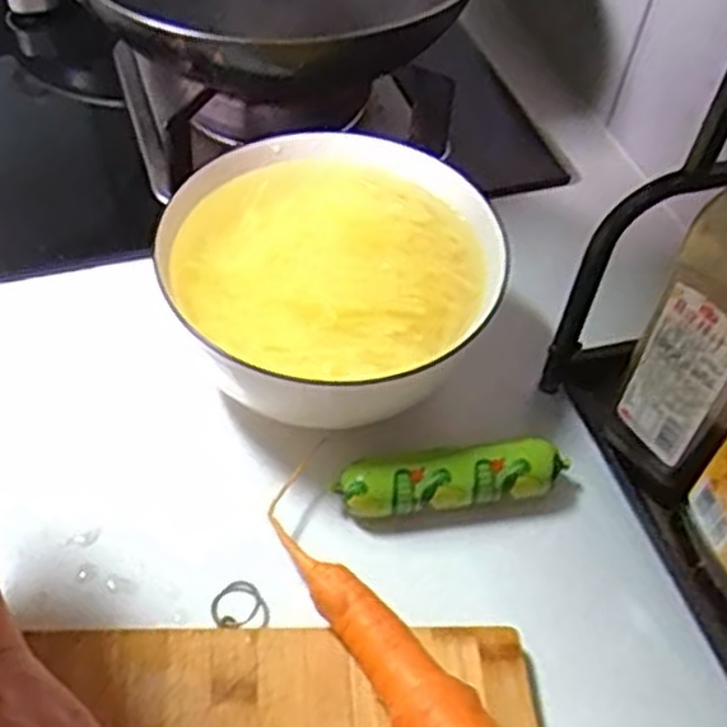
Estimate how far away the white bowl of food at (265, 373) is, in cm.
55.9
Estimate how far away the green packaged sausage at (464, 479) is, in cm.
51.8
